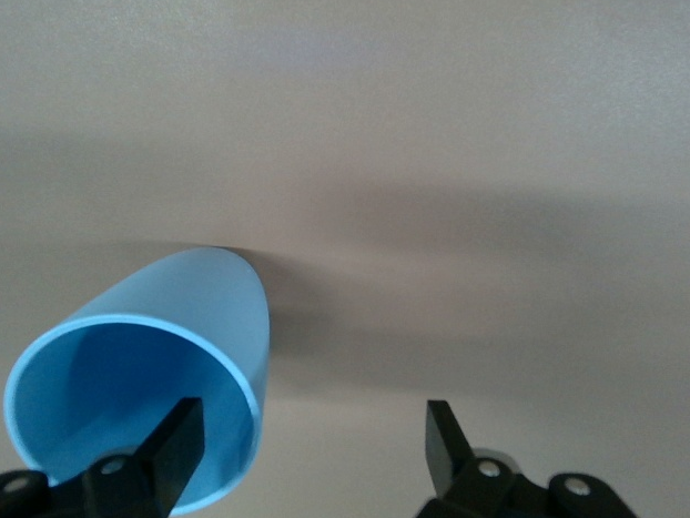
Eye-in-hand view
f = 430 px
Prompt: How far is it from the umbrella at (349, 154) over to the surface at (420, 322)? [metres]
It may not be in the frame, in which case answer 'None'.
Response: None

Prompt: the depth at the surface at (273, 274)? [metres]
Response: 0.229

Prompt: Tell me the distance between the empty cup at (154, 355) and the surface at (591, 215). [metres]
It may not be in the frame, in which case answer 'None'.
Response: 0.228

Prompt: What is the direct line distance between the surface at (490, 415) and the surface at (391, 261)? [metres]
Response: 0.118

